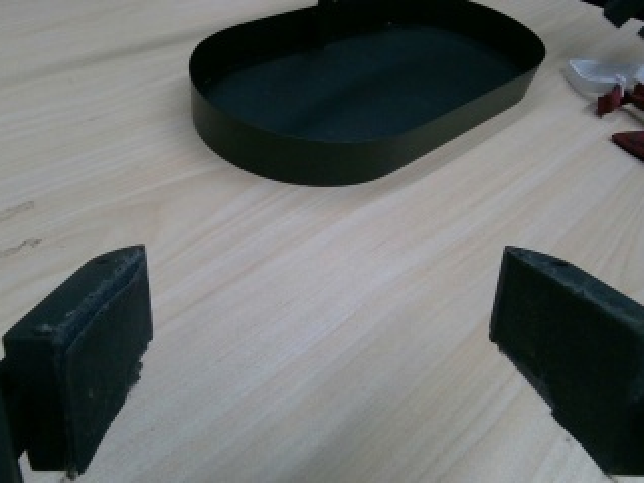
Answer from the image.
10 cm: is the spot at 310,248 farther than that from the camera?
yes
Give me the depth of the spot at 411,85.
34.0 cm
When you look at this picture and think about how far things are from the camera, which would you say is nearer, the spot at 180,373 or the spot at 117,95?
the spot at 180,373
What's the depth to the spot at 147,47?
33.2 cm
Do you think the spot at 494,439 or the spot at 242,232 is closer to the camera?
the spot at 494,439
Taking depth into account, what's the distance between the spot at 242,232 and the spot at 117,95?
15.0 cm
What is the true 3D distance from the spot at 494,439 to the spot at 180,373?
11.8 cm
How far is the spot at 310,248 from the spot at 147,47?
23.6 cm
